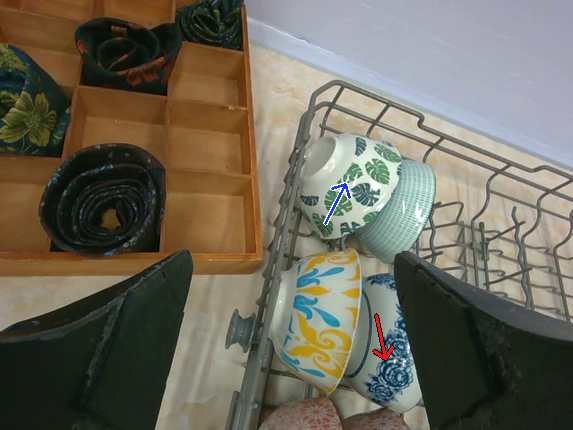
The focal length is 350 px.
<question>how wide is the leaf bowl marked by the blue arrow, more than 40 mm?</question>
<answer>Yes</answer>
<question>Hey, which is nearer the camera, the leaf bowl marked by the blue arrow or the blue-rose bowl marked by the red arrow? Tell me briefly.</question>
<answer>That's the blue-rose bowl.</answer>
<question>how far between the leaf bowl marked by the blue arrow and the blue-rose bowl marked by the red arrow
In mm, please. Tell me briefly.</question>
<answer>About 145 mm.</answer>
